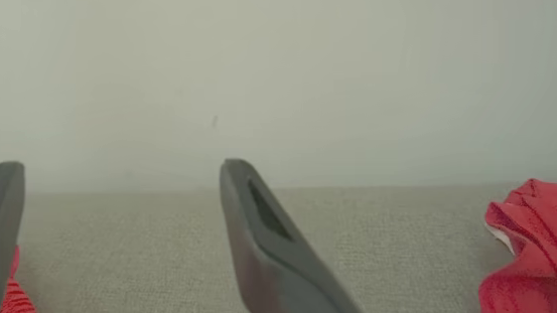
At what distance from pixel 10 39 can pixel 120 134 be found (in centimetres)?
15.9

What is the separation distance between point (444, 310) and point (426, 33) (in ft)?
0.897

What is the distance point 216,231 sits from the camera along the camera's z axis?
0.349m

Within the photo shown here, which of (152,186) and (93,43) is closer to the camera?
(93,43)

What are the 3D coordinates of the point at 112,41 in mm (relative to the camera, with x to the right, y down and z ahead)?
(-167, -119, 486)

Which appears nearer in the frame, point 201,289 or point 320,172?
point 201,289

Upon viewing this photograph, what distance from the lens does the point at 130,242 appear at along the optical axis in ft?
1.115

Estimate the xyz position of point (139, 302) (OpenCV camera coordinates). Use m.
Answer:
(-0.080, 0.087, 0.283)

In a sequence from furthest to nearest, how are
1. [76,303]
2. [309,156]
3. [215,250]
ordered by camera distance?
[309,156], [215,250], [76,303]

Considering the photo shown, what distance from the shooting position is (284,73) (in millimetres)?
496

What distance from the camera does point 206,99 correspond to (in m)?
0.510

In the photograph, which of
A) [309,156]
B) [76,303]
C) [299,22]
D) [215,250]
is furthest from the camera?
[309,156]

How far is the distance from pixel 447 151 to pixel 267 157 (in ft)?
0.546

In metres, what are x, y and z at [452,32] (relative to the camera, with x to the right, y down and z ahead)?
(0.143, -0.106, 0.474)

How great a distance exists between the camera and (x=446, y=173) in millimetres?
532

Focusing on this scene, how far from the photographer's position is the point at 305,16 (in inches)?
18.58

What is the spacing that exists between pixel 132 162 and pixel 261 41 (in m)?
0.197

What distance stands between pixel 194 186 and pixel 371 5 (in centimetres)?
25.2

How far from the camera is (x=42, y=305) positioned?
277 mm

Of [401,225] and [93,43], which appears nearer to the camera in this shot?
[401,225]

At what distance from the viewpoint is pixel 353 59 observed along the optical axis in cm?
48.9

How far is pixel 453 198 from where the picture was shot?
1.250 ft

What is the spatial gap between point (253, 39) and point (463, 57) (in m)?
0.181
